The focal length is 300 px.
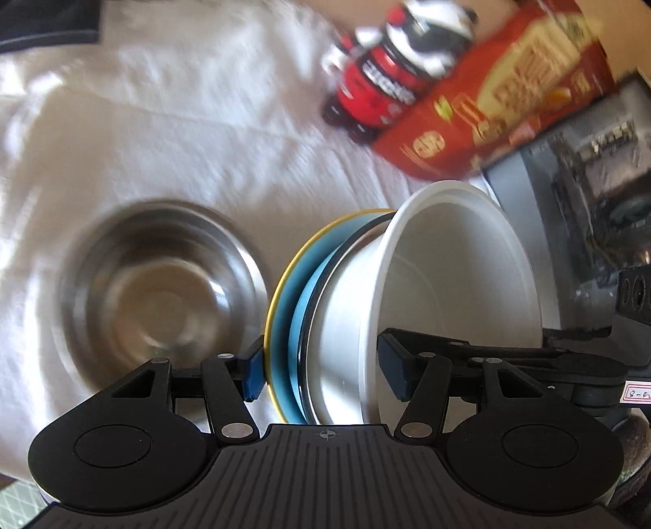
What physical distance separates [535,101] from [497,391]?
0.378 metres

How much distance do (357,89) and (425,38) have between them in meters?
0.109

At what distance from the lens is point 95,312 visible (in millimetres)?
203

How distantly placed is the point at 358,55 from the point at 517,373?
1.150ft

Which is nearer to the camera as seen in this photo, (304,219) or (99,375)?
(99,375)

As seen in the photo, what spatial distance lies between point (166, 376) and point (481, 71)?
1.177ft

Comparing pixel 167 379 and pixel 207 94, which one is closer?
pixel 167 379

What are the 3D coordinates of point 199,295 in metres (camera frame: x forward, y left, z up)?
(0.258, 0.114, -0.024)

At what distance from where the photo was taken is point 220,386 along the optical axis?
3.06 inches

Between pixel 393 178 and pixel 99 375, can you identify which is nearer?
pixel 99 375

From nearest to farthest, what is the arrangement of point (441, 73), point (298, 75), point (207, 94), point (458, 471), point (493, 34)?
point (458, 471), point (493, 34), point (441, 73), point (207, 94), point (298, 75)

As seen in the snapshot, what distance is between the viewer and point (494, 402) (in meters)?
0.064

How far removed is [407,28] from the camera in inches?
8.82

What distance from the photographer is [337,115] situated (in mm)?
382

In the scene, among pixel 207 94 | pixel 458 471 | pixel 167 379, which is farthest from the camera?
pixel 207 94

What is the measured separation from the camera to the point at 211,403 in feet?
0.226

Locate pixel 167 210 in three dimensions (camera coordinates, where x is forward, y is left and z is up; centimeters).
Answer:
(21.2, 12.3, 4.5)

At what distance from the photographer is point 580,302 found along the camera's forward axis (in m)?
0.359

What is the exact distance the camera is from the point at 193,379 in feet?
0.275

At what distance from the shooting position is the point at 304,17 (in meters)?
0.288

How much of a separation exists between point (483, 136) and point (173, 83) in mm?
379

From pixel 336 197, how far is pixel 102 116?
296 millimetres

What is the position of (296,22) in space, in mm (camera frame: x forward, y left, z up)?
(292, 37, 313)
